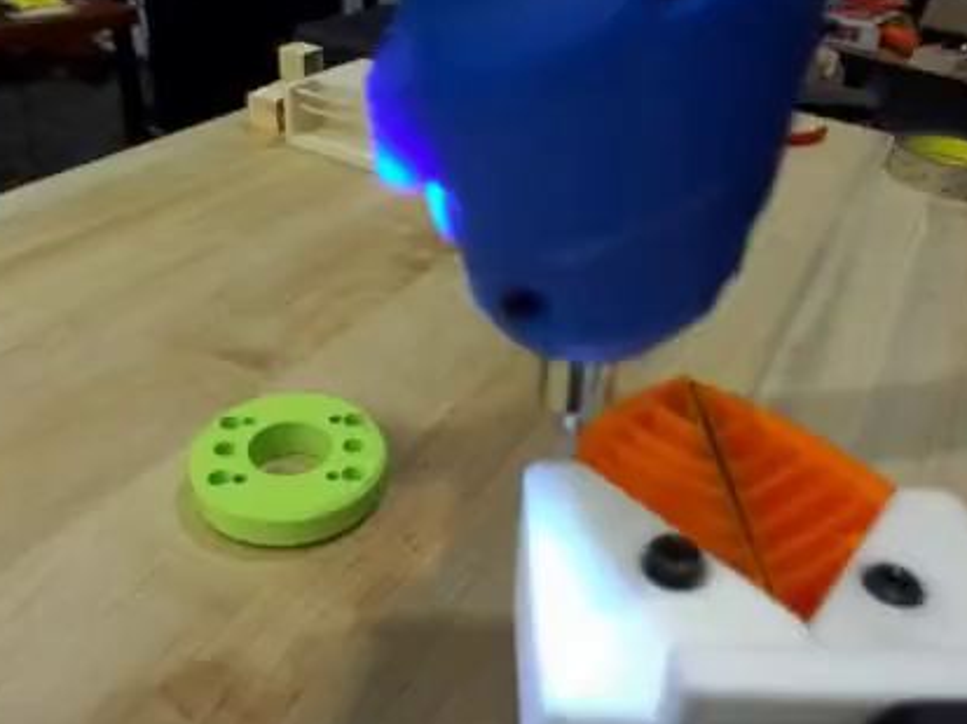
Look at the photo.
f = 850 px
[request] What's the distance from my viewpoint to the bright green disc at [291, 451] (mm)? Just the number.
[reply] 409
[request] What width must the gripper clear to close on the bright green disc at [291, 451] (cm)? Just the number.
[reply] 9
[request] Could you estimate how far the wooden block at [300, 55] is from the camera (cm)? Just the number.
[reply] 78
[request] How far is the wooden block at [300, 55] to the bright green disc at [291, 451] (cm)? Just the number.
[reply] 49
